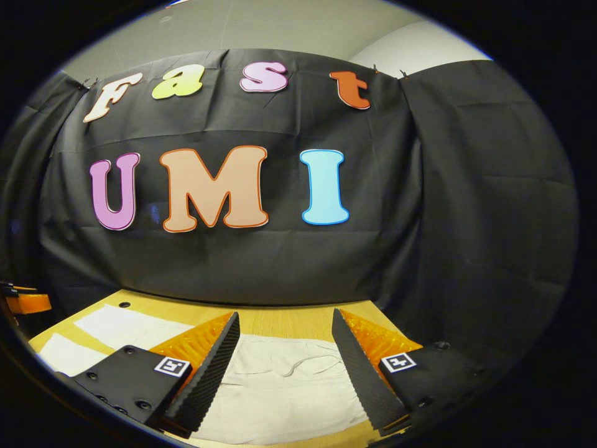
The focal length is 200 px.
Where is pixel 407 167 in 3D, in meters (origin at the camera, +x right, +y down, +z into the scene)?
(0.480, -0.282, 0.745)

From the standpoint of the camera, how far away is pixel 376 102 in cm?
72.5

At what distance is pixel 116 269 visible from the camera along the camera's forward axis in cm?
53.2

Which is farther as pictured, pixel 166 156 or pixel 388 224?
pixel 388 224

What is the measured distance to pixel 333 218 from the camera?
2.215 ft

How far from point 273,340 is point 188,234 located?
0.453 meters

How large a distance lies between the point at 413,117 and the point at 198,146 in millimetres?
987

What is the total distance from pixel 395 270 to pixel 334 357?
51.4 cm

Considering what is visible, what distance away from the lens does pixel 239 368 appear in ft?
1.034

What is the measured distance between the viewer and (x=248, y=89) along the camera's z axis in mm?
623

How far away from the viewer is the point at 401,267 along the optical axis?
74.8cm

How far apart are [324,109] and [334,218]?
1.625 ft

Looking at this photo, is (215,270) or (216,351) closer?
(216,351)

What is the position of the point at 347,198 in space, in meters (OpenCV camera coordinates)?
(0.176, -0.101, 0.688)

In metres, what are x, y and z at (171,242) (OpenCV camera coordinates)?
(-0.426, 0.068, 0.569)

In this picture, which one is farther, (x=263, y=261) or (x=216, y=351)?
(x=263, y=261)

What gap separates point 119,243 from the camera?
1.716ft

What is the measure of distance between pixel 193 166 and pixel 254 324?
1.974 feet

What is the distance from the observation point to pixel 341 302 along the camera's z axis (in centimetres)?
71.2

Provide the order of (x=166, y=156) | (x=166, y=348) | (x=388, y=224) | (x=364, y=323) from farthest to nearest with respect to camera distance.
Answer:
(x=388, y=224) → (x=166, y=156) → (x=364, y=323) → (x=166, y=348)

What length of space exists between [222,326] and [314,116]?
0.789 meters

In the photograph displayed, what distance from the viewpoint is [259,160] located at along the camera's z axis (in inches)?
24.08

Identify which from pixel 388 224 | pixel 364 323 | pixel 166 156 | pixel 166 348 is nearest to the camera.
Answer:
pixel 166 348
